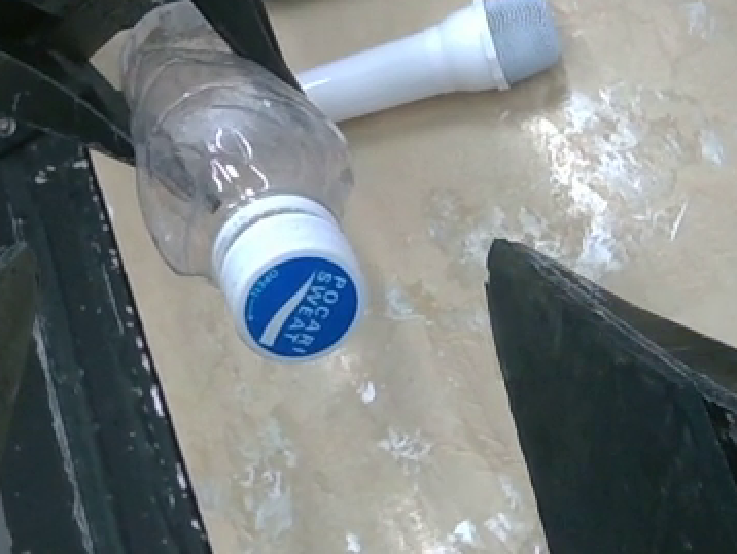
- How wide should I open the fingers to get around the white cap at (287, 272)? Reply in plain English.
- The width of the white cap at (287, 272) is 2.8 cm.
- depth from camera for the white cap at (287, 272)
Reply in plain English.
- The z-distance from the camera to the white cap at (287, 272) is 16.3 cm.
- Guess how far the white microphone at (499, 42) is from the lens. Reply in plain English.
- The z-distance from the camera to the white microphone at (499, 42) is 39.9 cm.
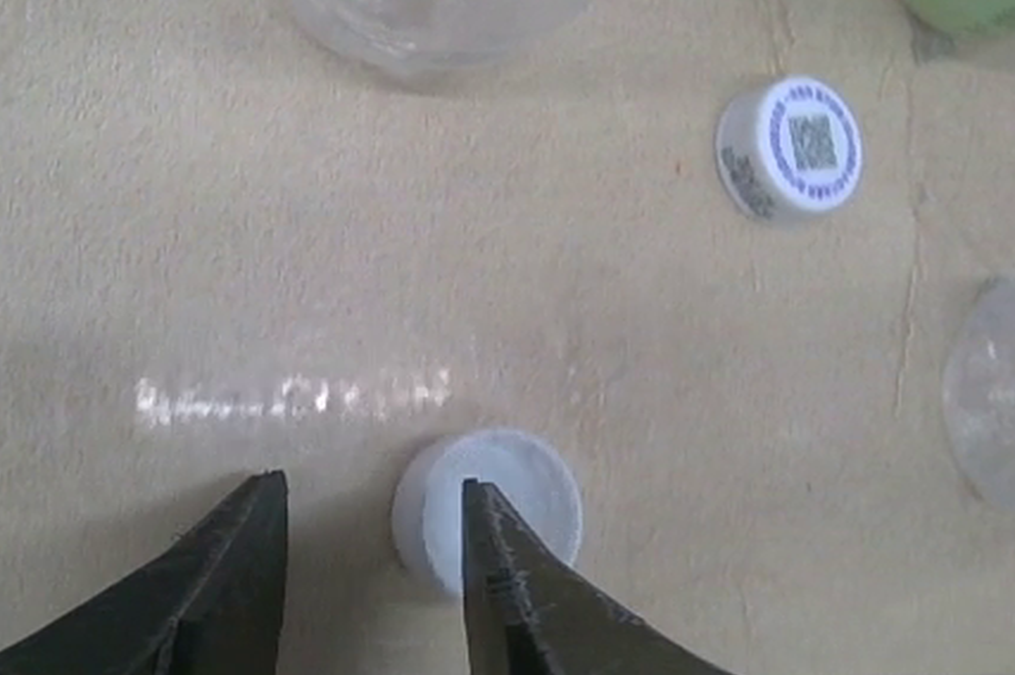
- depth from camera for the white cap at (790, 136)
Reply in plain English.
- The z-distance from the camera to the white cap at (790, 136) is 18.9 cm.
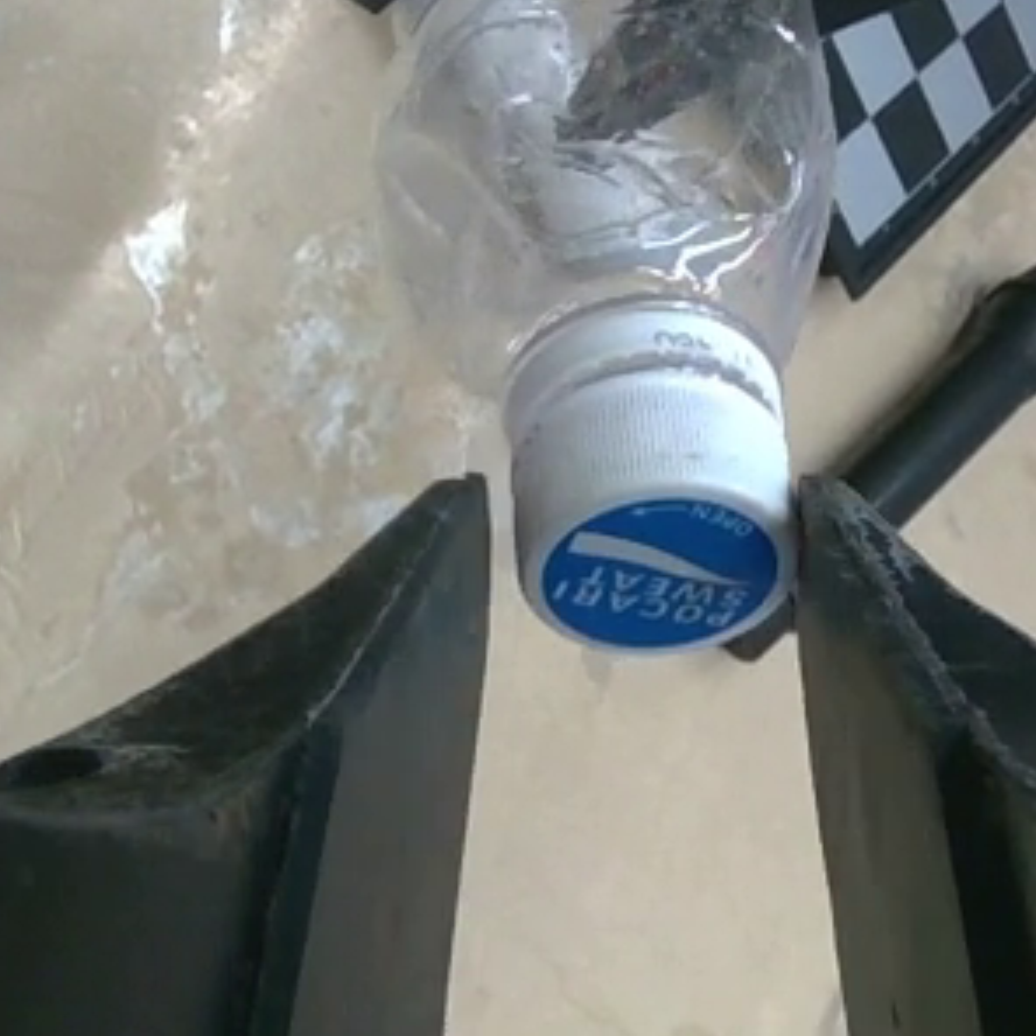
- depth from camera for the white cap at (642, 404)
Reply in plain English.
- The z-distance from the camera to the white cap at (642, 404) is 14.0 cm.
